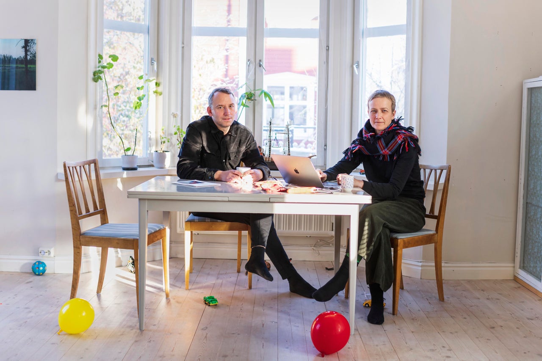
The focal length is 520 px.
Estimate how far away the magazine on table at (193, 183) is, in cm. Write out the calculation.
Edges: (172, 183), (219, 184)
True size ≈ 24.5 cm
Size in pixels = sqrt((219 - 172)^2 + (184 - 183)^2) = 47 px
Distance = focal length * true size / size in pixels = 520 * 24.5 / 47 = 271.1 cm
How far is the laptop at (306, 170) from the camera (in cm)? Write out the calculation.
Edges: (271, 155), (336, 185)
True size ≈ 36.7 cm
Size in pixels = sqrt((336 - 271)^2 + (185 - 155)^2) = 72 px
Distance = focal length * true size / size in pixels = 520 * 36.7 / 72 = 265.1 cm
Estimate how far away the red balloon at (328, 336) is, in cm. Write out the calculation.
Edges: (330, 311), (330, 354)
True size ≈ 18.6 cm
Size in pixels = 354 - 311 = 43 px
Distance = focal length * true size / size in pixels = 520 * 18.6 / 43 = 224.9 cm
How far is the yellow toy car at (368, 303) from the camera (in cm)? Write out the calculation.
Edges: (362, 303), (385, 303)
True size ≈ 12.9 cm
Size in pixels = 385 - 362 = 23 px
Distance = focal length * true size / size in pixels = 520 * 12.9 / 23 = 291.7 cm
